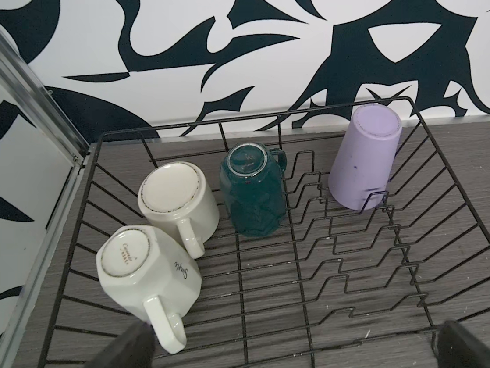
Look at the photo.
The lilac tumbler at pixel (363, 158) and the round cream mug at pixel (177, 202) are 23 cm apart.
